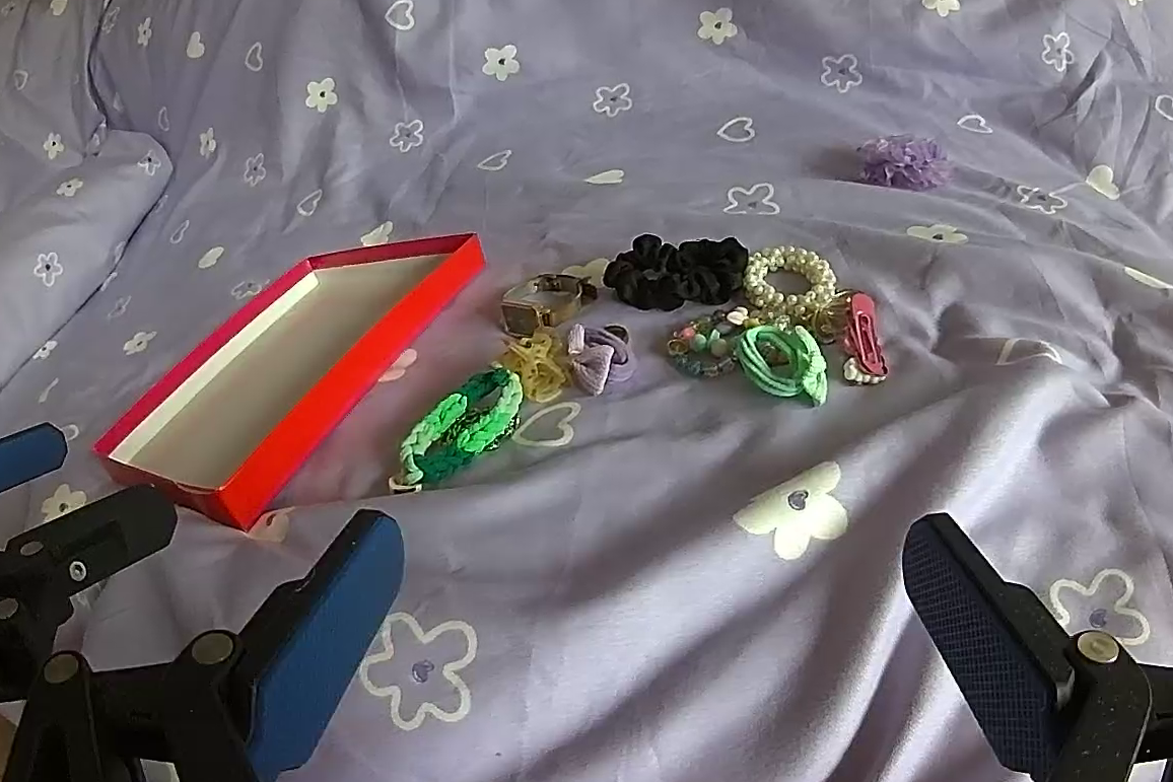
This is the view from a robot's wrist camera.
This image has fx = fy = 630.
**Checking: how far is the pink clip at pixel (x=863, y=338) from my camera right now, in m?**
0.306 m

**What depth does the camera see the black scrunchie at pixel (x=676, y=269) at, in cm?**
38.9 cm

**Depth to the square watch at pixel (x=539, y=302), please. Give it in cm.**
41.5 cm

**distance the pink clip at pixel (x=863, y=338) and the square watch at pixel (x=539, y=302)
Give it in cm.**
21.4 cm

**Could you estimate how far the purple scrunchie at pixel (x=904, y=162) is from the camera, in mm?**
446 mm

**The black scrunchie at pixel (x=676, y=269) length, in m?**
0.086 m

